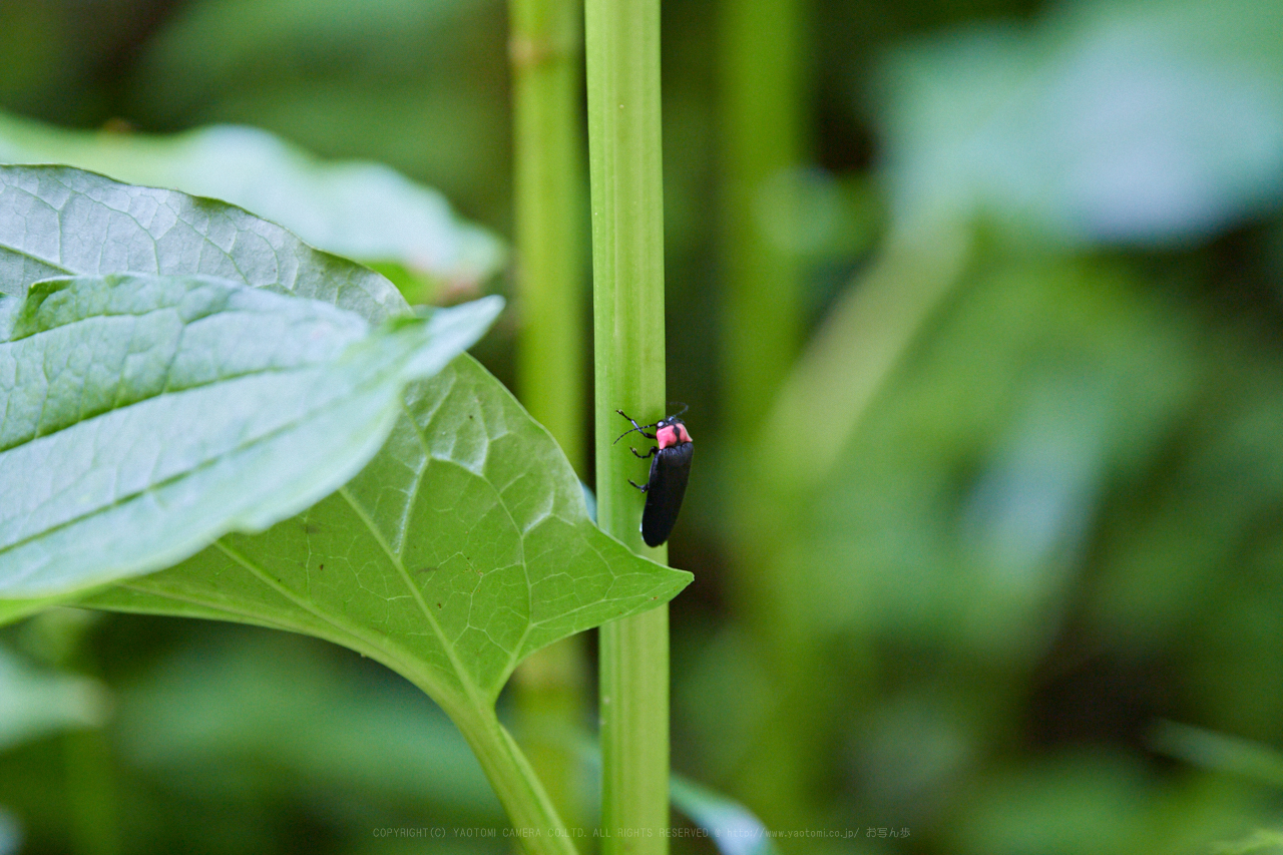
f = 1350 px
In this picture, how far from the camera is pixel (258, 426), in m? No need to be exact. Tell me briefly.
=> 0.07 metres or so.
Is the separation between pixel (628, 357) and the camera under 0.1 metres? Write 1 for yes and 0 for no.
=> 1
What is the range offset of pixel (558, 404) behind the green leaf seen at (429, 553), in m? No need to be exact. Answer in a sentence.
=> It's 0.04 metres deeper.
